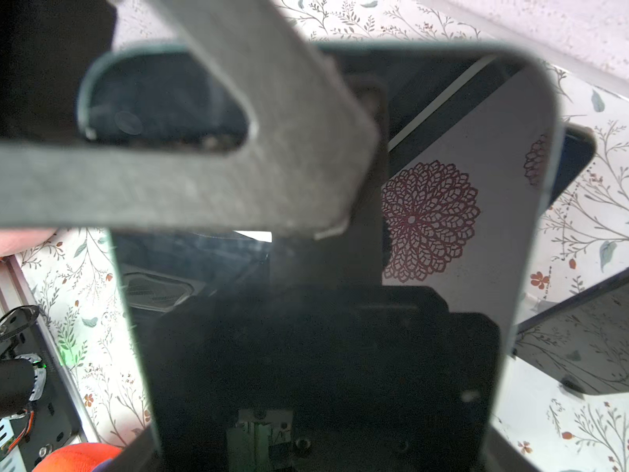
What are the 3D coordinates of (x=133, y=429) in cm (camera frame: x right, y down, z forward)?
(-21.5, 21.5, 32.5)

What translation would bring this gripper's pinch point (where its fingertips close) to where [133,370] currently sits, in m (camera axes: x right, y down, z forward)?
(-0.230, 0.111, 0.249)

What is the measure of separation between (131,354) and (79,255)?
17.7cm

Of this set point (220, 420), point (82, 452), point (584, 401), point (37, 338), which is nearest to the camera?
point (220, 420)

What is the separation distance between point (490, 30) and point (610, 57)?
0.145m

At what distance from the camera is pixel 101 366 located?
35.5 centimetres

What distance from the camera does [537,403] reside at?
0.802ft

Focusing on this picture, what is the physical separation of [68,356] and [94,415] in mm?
87

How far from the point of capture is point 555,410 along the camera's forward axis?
0.242m

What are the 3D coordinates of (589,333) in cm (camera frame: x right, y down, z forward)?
(17.4, 5.8, 16.3)

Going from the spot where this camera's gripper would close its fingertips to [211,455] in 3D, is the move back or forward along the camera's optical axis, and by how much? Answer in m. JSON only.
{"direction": "back", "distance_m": 0.038}

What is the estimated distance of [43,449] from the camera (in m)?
0.334

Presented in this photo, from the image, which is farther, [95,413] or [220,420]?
[95,413]

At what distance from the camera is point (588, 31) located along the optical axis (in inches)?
12.36

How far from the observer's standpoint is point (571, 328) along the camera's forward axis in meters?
0.170

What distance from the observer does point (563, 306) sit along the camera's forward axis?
0.536ft

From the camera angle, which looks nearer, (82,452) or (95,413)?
(82,452)

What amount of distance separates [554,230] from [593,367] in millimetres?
148

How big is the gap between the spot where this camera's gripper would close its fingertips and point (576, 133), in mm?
164

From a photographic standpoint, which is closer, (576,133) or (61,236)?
(576,133)

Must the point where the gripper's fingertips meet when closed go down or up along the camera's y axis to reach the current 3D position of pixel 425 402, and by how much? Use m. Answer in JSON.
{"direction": "up", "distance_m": 0.016}

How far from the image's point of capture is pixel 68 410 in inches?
13.48

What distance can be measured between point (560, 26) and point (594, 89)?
97 millimetres

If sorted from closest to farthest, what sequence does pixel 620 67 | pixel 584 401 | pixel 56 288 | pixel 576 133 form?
1. pixel 576 133
2. pixel 584 401
3. pixel 620 67
4. pixel 56 288

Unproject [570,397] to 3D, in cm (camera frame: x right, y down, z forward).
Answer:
(23.8, 14.0, 24.2)

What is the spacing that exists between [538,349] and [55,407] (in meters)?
0.531

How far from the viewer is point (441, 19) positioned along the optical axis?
0.375 m
